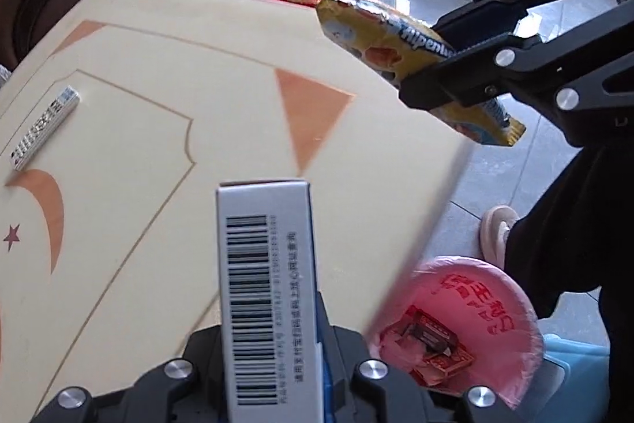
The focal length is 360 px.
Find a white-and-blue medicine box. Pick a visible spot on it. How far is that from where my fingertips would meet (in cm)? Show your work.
Where the fingertips would meet: pixel (277, 310), depth ≈ 13.1 cm
White-and-blue medicine box: pixel (269, 308), depth ≈ 6.8 cm
Ahead = object depth - fingertip depth = 6.8 - 13.1 = -6.3 cm
Right of the fingertips ≈ -0.1 cm
Down from the fingertips ≈ -1.7 cm
Straight-line distance = √(ahead² + right² + down²) = √((-6.3)² + (-0.1)² + (-1.7)²) = 6.5 cm
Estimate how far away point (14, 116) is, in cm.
46.9
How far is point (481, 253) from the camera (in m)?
0.68
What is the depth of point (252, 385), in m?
0.07
